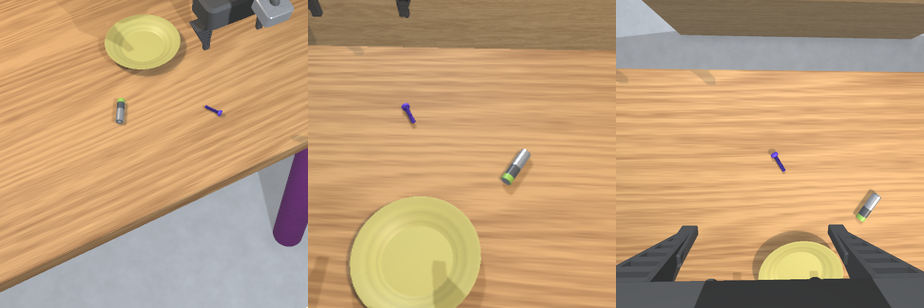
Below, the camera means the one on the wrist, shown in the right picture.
The picture puts the bolt seen at (778, 161) at a depth of 29.8 centimeters.
The nearer to the camera, of the plate seen at (801, 262) and the spot at (757, 86), is the spot at (757, 86).
From the look of it, the battery seen at (868, 206) is 31.7 centimeters from the camera.
Between the spot at (825, 267) and the spot at (888, 86), the greater distance from the camera belongs to the spot at (825, 267).
Looking at the spot at (825, 230) and the spot at (818, 84), what sits nearer the lens is the spot at (818, 84).
The distance from the camera to the spot at (674, 192) is 31.3 centimeters.
Relative to the camera, the spot at (623, 154) sits at a depth of 29.6 centimeters.
In the real scene, the plate seen at (801, 262) and the bolt seen at (778, 161) are separated by 19.6 centimeters, point to point.
